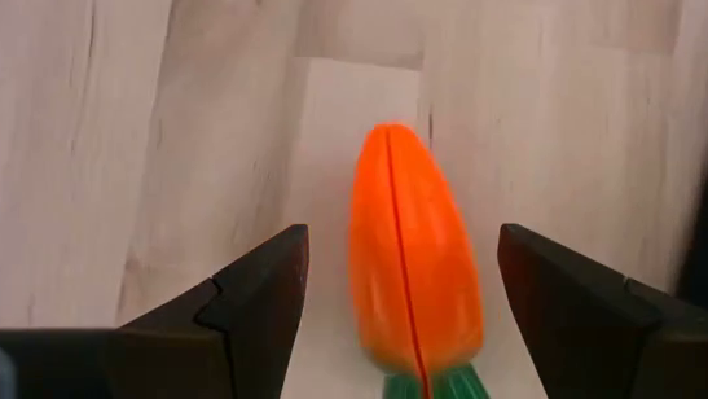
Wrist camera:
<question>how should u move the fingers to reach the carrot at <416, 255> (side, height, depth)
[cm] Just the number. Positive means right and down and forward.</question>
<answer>+0.2, +0.8, +0.6</answer>
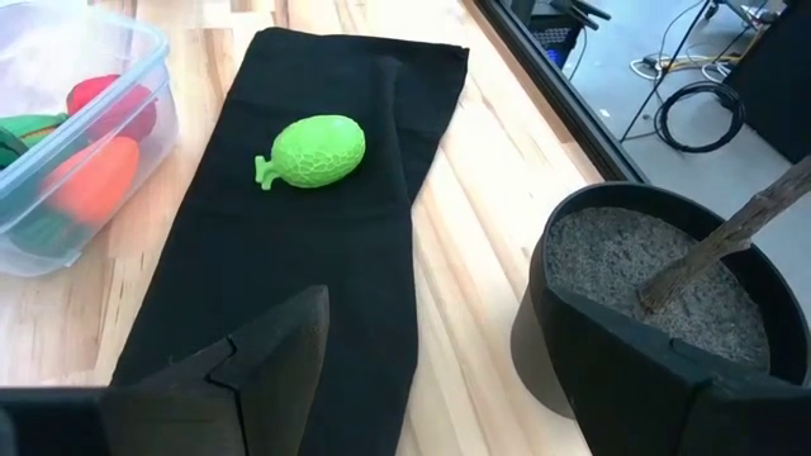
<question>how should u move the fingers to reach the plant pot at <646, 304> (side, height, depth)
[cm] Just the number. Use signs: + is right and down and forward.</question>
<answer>+10.3, +4.3, +7.1</answer>
